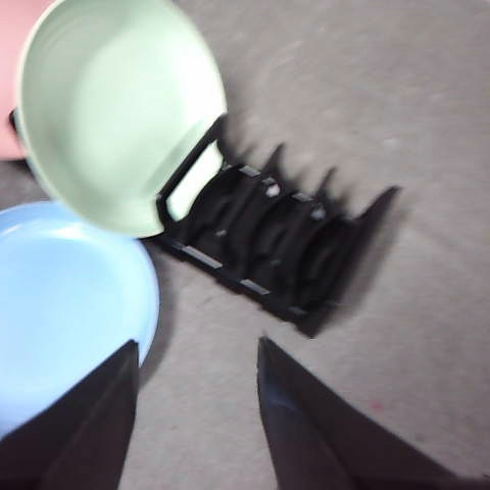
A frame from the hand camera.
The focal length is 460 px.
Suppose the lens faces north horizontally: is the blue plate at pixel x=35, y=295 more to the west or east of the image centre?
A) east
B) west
B
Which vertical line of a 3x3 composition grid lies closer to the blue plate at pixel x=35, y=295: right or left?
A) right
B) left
B
